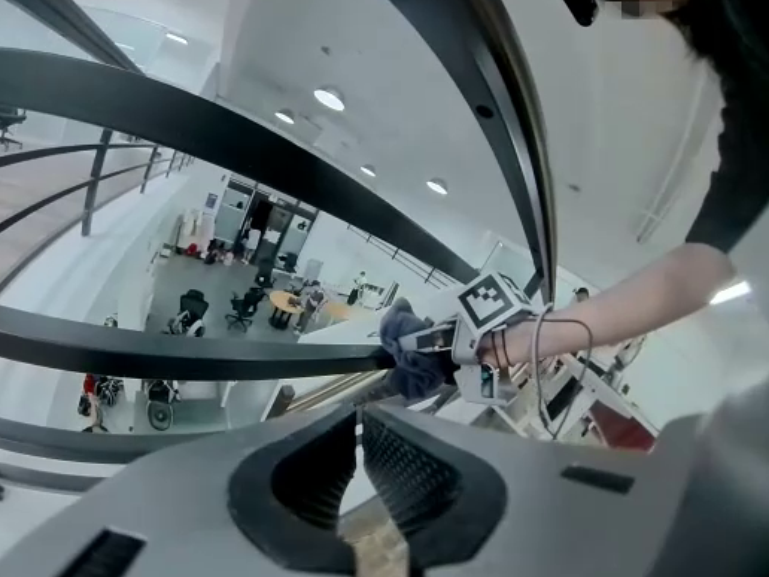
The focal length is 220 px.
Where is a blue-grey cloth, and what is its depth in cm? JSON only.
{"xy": [418, 376], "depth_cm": 34.1}
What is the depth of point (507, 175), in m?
0.321
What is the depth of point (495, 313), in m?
0.254
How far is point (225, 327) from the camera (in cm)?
496.0
